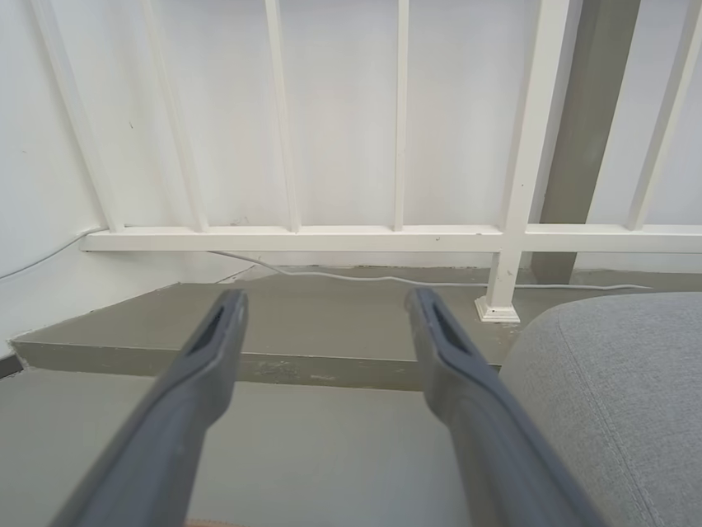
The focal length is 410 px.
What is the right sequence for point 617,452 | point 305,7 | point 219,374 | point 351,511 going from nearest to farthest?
point 219,374 < point 617,452 < point 351,511 < point 305,7

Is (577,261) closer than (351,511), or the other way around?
(351,511)

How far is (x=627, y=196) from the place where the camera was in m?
0.865

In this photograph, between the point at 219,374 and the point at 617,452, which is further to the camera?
the point at 617,452

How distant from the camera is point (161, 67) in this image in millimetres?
628

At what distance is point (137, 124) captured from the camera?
2.595 ft

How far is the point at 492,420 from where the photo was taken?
72 millimetres

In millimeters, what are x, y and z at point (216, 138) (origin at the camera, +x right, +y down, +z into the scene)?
(-311, -290, 914)

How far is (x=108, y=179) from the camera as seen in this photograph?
764 millimetres

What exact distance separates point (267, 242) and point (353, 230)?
6.51 inches

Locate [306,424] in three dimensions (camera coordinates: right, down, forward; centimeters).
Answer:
(-7.4, 27.4, 68.0)

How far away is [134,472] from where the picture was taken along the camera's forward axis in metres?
0.058

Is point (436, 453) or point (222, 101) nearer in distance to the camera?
point (436, 453)

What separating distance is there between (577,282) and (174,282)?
929mm

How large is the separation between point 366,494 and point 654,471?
1.315 feet

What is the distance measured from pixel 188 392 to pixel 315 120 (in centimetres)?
89.6

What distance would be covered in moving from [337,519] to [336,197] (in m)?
0.670

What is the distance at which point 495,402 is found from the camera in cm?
7.6

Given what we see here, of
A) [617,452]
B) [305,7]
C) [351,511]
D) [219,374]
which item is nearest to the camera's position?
[219,374]

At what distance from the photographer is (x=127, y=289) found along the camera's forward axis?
90.0 centimetres

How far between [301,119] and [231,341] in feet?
2.888

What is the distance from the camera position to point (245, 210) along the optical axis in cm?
100.6

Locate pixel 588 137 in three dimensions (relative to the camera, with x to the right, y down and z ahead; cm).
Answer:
(45.8, -24.3, 82.0)
